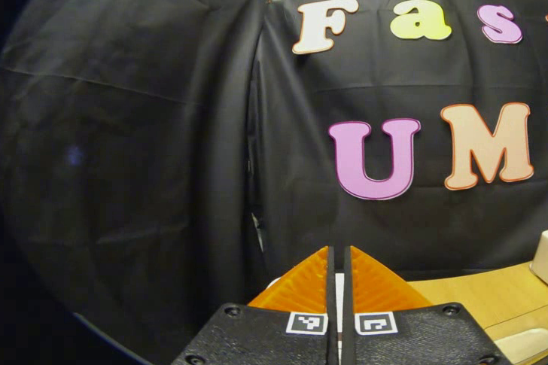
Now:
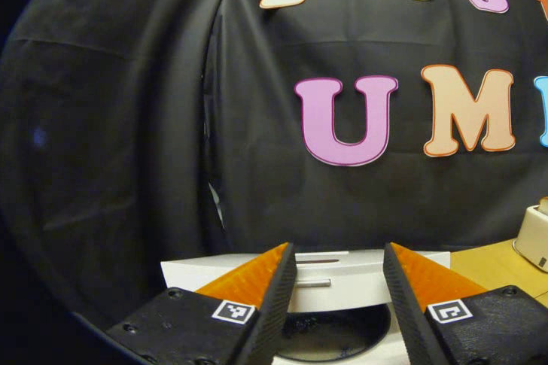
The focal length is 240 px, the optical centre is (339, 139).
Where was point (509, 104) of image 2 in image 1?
[526, 135]
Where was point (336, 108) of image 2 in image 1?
[365, 149]
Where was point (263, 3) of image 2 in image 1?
[295, 49]
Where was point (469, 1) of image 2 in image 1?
[484, 35]
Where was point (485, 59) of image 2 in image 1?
[501, 92]
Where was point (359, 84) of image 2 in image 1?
[385, 127]
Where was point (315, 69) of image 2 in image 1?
[345, 113]
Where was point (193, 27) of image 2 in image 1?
[234, 73]
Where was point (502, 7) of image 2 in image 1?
[516, 37]
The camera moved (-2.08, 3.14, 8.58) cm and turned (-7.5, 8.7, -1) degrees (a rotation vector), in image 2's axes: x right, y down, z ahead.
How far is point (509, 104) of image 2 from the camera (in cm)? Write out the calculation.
In image 1: (526, 135)
Lens distortion: too large to triangulate
Depth by eye ≈ 62.1 cm
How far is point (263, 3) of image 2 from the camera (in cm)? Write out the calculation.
In image 1: (295, 49)
Lens distortion: too large to triangulate
Depth by eye ≈ 71.0 cm
